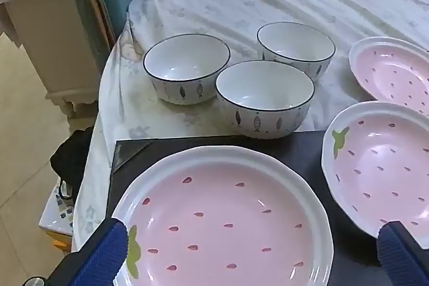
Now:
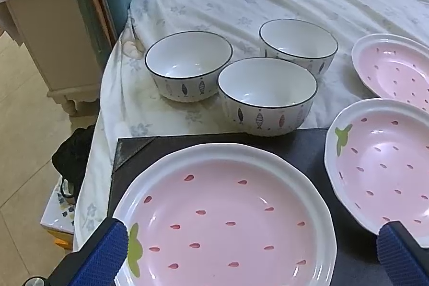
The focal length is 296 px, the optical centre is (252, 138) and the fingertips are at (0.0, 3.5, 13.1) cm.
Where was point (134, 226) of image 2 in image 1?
[133, 228]
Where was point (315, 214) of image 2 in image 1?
[313, 217]
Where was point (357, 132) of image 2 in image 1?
[354, 135]
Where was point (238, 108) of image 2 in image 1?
[236, 110]
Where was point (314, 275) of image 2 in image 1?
[311, 277]
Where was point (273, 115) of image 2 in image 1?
[271, 118]
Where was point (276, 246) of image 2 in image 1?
[273, 248]
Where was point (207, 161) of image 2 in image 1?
[205, 163]
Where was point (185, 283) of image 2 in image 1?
[184, 285]
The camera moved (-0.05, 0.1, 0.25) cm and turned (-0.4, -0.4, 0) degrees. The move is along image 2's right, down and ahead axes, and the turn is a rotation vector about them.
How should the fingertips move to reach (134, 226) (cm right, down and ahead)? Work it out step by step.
In image 1: (133, 228)
Lens distortion: too large to triangulate
Estimated depth ~ 24.8 cm
Right of the camera ~ -10.8 cm
Down from the camera ~ 8.1 cm
Offset = (right, down, depth) - fingertips = (-10.8, 8.1, 24.8) - (0.0, 3.5, 13.1) = (-10.8, 4.6, 11.7) cm
Between the fingers? no
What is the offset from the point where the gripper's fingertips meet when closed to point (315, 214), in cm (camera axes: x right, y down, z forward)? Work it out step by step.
In image 1: (313, 217)
Lens distortion: small
Corrected for the turn = (313, 217) rotated by (0.4, 0.4, 0) degrees = (315, 215)
Shift in y = 215 - 214 = 1 px, too small to triangulate
Estimated depth ~ 26.2 cm
Right of the camera ~ 5.9 cm
Down from the camera ~ 7.1 cm
Offset = (right, down, depth) - fingertips = (5.9, 7.1, 26.2) - (0.0, 3.5, 13.1) = (5.9, 3.6, 13.1) cm
Between the fingers? no
